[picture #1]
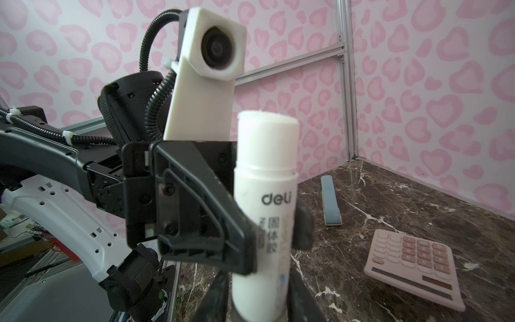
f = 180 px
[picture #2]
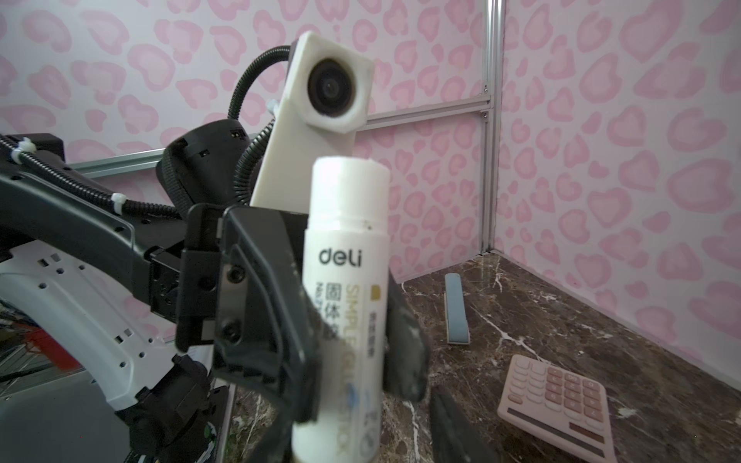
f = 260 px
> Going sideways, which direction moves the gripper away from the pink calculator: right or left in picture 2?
Left
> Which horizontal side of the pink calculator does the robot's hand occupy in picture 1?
Left
